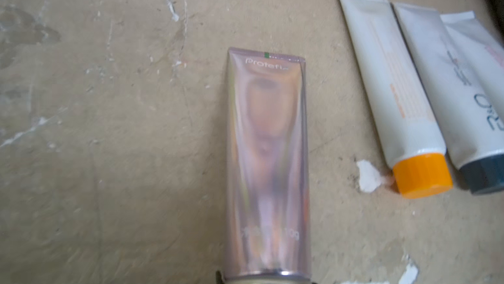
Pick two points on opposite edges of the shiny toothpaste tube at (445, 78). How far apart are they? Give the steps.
Physical size ≈ 17.0 cm
Opposite edges: (409, 4), (501, 190)
Size in pixels = √((501 − 409)² + (190 − 4)²) = 208 px
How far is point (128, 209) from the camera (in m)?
0.11
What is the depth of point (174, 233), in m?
0.11
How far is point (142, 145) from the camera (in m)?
0.12
